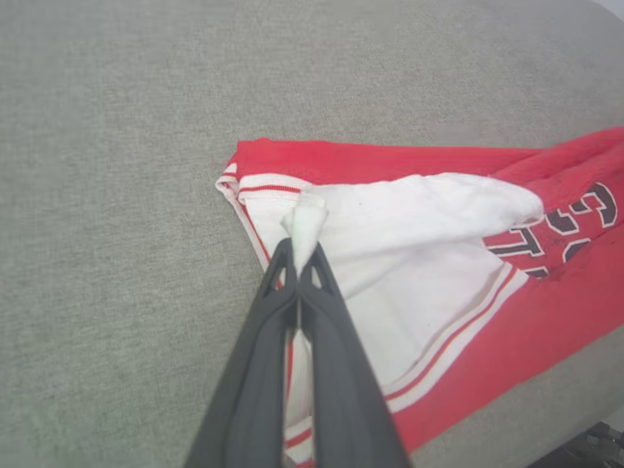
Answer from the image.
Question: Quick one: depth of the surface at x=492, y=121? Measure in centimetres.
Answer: Around 27 centimetres

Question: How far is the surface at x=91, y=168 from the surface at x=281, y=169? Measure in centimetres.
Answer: Around 12 centimetres

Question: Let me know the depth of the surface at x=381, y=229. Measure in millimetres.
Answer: Around 192 millimetres

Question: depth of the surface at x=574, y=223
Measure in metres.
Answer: Around 0.25 metres

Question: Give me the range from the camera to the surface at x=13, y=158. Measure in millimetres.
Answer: Around 188 millimetres

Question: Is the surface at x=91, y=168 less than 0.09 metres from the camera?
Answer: No

